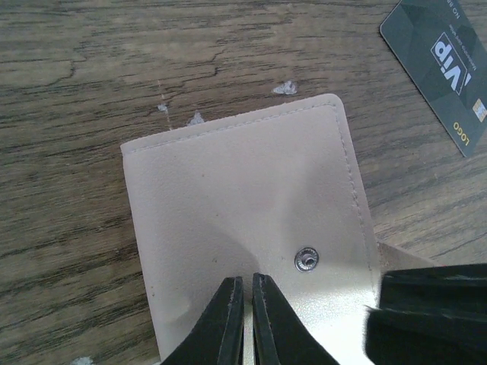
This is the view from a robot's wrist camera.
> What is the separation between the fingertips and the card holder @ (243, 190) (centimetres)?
3.3
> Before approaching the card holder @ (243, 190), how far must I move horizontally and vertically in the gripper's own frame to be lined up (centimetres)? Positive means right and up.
[-0.1, 3.1]
